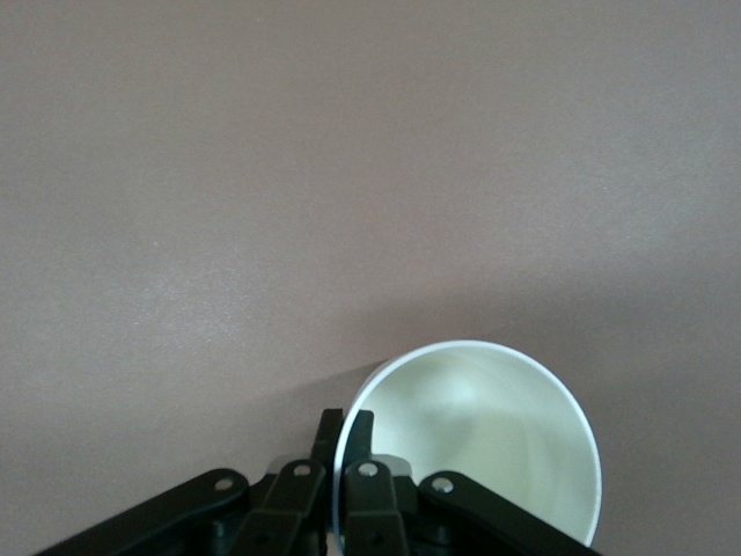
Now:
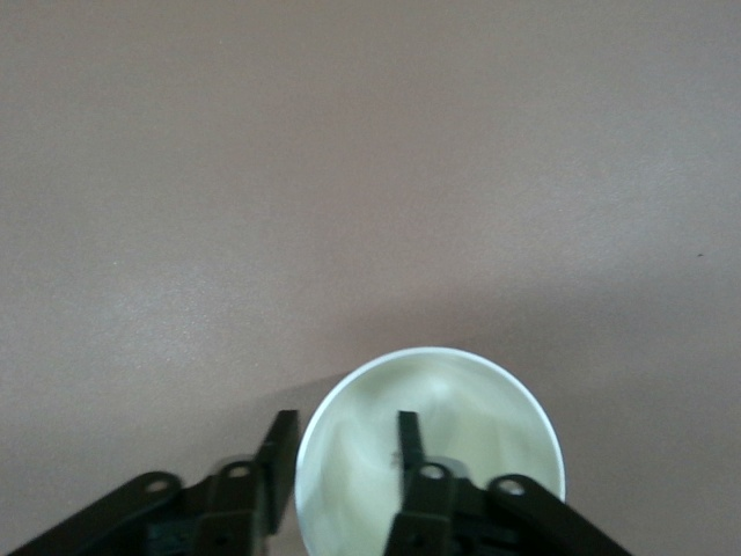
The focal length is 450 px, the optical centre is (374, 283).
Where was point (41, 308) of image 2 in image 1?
[83, 289]
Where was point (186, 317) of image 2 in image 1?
[227, 298]
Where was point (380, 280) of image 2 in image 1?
[421, 260]
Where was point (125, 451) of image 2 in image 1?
[168, 431]
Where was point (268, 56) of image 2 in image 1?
[306, 33]
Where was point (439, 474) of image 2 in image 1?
on the gripper
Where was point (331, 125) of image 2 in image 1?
[371, 103]
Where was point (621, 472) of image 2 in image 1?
[668, 455]
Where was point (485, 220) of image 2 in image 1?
[528, 199]
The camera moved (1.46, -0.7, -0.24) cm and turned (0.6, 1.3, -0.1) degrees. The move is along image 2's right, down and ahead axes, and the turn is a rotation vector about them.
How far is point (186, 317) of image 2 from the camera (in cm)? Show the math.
Match in image 1: (227, 298)
Lens distortion: small
Without the rotation = (227, 298) rotated by (-0.6, -1.3, 0.1) degrees = (216, 303)
Parallax in x = 216 - 186 = 30 px
Pixels from centre = 216 - 374 = -158 px
Depth = (focal length · move right - pixels from centre · move ahead) / parallax = (450 · 1.46 - (-158) · (-0.24)) / 30 = (657 - 37.92) / 30 = 619.08 / 30 = 20.6 cm
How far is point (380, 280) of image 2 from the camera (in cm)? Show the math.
Match in image 1: (421, 260)
Lens distortion: small
Without the rotation = (421, 260) rotated by (-0.6, -1.3, 0.1) degrees = (411, 265)
Parallax in x = 411 - 380 = 31 px
Pixels from centre = 411 - 374 = 37 px
Depth = (focal length · move right - pixels from centre · move ahead) / parallax = (450 · 1.46 - 37 · (-0.24)) / 31 = (657 - (-8.88)) / 31 = 665.88 / 31 = 21.5 cm
